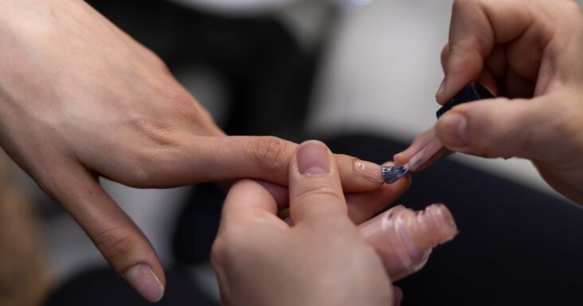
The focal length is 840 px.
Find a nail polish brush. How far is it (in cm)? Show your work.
Location: (432, 135)
Opposite edges: (389, 183), (480, 85)
Size in pixels = sqrt((480 - 389)^2 + (183 - 85)^2) = 134 px
Actual size ≈ 4.8 cm
Depth = focal length * actual size / size in pixels = 840 * 4.8 / 134 = 30.1 cm
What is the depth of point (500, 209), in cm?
35.0
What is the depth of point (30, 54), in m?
0.308
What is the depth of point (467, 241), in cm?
34.5
